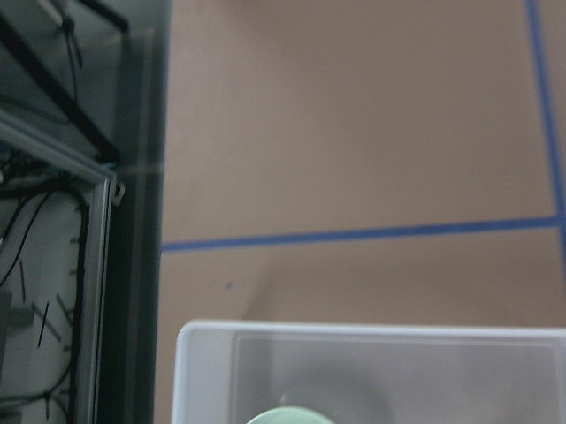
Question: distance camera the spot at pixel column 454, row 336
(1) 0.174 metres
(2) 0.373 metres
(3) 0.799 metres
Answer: (2)

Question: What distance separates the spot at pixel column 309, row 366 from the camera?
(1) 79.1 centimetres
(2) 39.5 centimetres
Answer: (2)

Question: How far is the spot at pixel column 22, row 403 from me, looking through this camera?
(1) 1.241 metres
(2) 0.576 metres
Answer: (1)

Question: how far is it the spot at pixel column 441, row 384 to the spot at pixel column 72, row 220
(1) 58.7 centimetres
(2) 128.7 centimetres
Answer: (2)

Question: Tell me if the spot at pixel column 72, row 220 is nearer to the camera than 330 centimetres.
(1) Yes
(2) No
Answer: (1)

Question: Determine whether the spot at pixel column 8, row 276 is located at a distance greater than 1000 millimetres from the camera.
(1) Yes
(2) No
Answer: (1)

